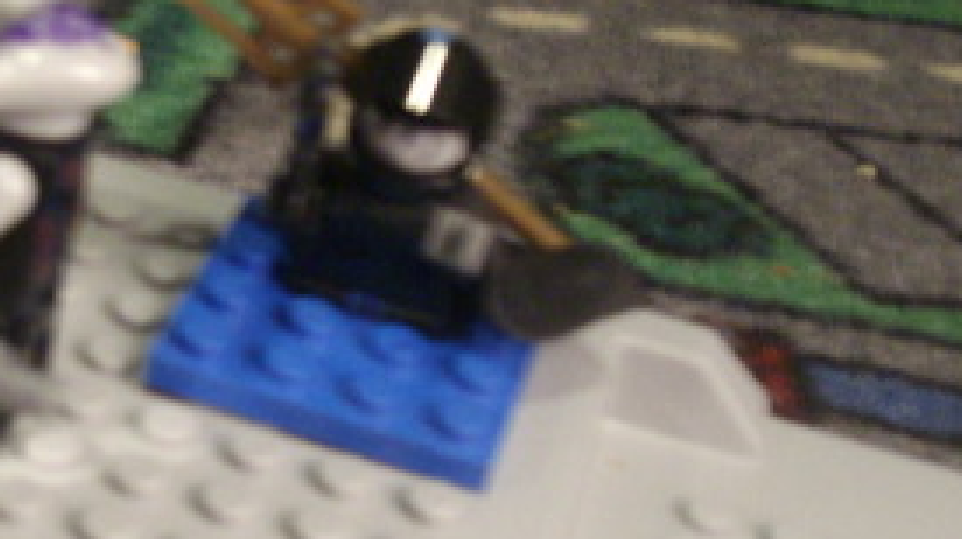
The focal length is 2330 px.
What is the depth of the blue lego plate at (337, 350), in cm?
22.0
